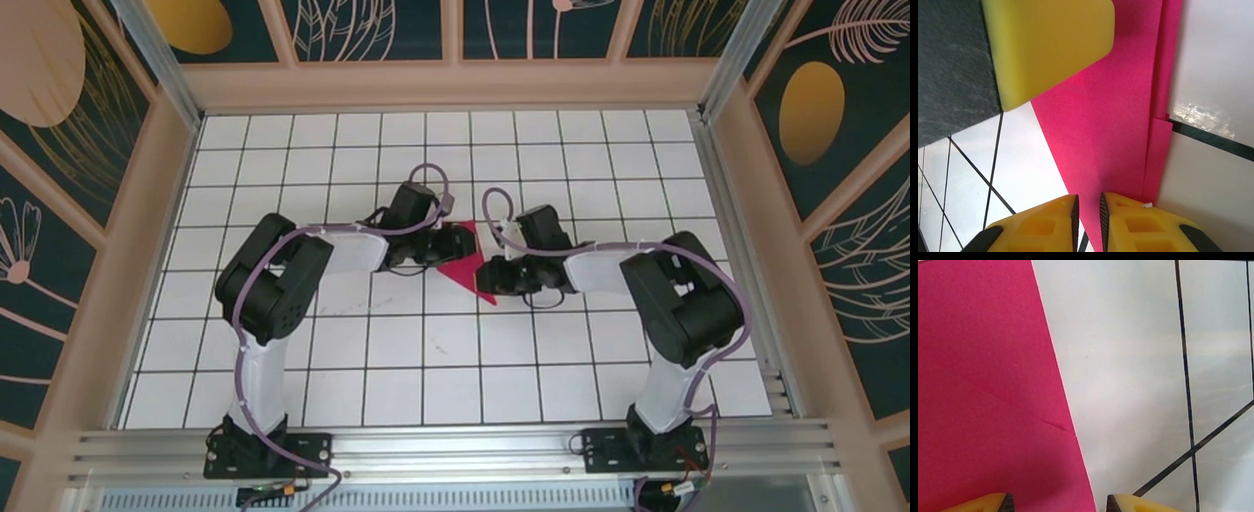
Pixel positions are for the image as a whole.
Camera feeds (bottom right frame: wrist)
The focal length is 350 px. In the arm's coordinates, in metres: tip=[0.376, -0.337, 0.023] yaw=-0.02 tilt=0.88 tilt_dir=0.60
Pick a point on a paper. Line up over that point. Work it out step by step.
Paper: pixel (934, 399)
Spot straight below the gripper: (1035, 500)
Error right in the picture ≈ -0.031 m
Error up in the picture ≈ 0.030 m
Picture right, in the arm's axes = (cos(yaw), sin(yaw)) = (cos(-0.02), sin(-0.02)) = (1.000, -0.020)
Picture up, in the arm's axes = (-sin(yaw), cos(yaw)) = (0.020, 1.000)
Move = error right × picture right + error up × picture up = -0.031 × (1.000, -0.020) + 0.030 × (0.020, 1.000) = (-0.030, 0.031) m
Goal = tip + move = (0.376, -0.337) + (-0.030, 0.031) = (0.346, -0.306) m
Length of the move = √((-0.030)² + 0.031²) = 0.043 m
Already lined up (within 0.02 m)? 0.043 ≥ 0.02, so no
